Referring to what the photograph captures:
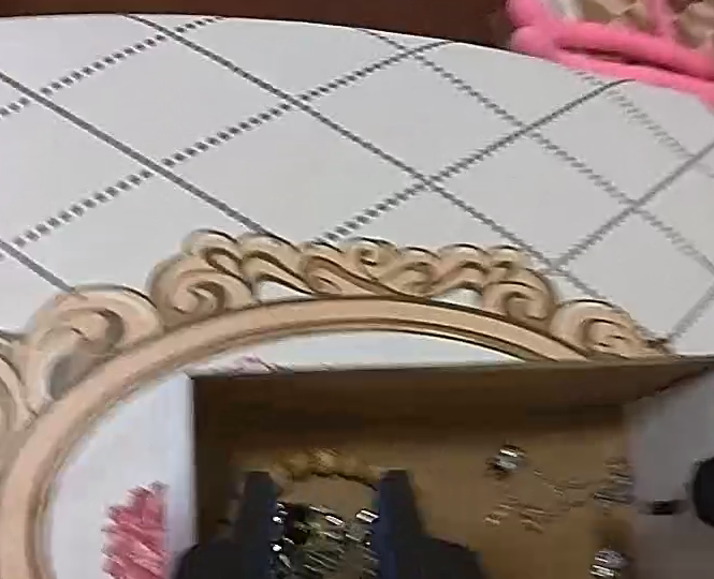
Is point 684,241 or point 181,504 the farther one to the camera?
point 684,241

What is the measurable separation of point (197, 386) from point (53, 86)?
0.159 m

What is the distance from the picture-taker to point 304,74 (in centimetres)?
26.5

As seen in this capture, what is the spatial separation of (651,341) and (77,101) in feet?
0.843

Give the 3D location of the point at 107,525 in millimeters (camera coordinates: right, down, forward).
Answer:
(-78, 74, 188)

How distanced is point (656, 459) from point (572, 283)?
0.080 meters

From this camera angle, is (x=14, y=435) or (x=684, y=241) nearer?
(x=14, y=435)

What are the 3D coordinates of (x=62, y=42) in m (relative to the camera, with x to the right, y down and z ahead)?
(-0.121, -0.105, 0.243)

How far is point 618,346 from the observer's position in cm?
25.9

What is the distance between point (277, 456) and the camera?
20.4 cm

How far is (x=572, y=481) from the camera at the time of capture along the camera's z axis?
9.09 inches

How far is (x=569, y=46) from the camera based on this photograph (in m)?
0.630

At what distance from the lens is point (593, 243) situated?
0.899 ft

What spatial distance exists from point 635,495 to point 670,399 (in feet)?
0.146

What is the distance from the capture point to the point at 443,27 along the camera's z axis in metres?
0.917

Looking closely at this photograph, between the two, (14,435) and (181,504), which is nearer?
(181,504)

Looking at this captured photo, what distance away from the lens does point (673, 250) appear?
28.6 cm
